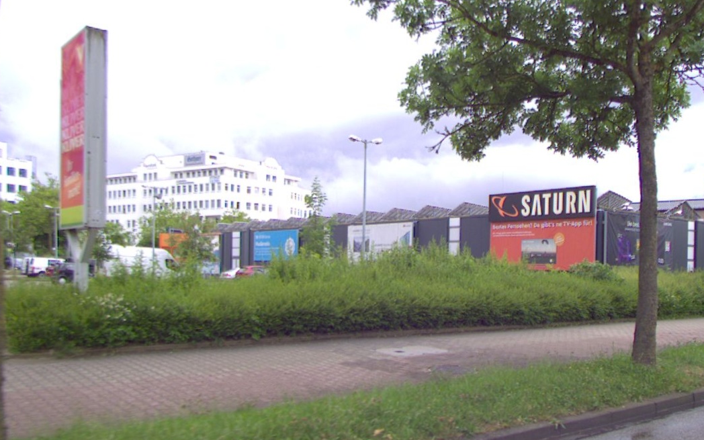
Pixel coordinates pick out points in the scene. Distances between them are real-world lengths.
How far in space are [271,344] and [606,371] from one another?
18.4 feet

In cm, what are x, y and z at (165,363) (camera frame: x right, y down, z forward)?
(-261, 195, 943)

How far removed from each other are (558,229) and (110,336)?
31885mm

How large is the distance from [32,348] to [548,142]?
31.2 ft

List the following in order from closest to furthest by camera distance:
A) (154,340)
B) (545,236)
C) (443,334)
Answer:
(154,340)
(443,334)
(545,236)

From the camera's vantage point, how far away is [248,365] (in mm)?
9423

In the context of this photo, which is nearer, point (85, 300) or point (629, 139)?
point (85, 300)

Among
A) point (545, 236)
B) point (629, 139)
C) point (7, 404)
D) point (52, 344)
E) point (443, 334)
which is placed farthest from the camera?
point (545, 236)

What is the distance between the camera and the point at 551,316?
56.1ft

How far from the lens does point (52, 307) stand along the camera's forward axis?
33.4 feet

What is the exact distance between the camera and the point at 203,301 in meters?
11.8

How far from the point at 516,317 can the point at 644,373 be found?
7913mm

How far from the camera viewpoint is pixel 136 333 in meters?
10.8

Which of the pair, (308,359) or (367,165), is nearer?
(308,359)

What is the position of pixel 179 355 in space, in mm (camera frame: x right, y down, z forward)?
(-2600, 1966, 10078)

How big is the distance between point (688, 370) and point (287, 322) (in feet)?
22.5

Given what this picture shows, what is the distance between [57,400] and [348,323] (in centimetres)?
692

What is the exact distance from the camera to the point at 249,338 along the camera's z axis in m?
11.9

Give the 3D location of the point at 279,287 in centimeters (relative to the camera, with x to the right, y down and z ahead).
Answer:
(-139, 126, 1285)

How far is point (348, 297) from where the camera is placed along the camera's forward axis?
13436mm

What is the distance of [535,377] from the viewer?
25.7ft

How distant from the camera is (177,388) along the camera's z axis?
7874 millimetres

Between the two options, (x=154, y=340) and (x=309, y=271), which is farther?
(x=309, y=271)
